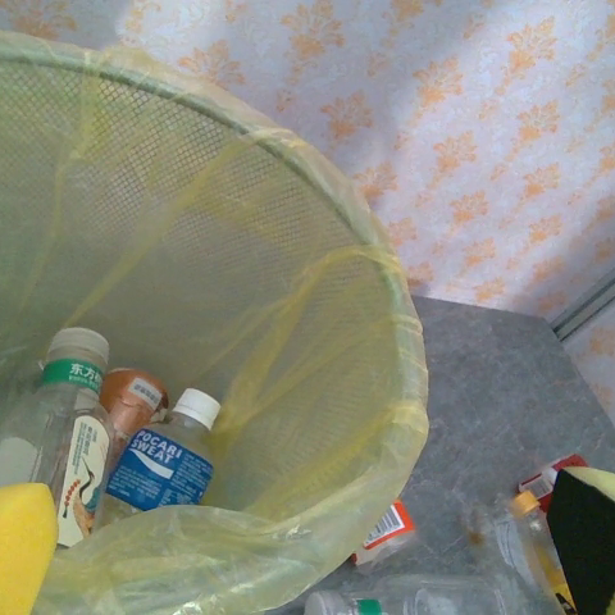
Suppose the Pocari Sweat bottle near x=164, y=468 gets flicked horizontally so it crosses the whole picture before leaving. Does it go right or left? Right.
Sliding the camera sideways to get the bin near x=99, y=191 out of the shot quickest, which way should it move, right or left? Right.
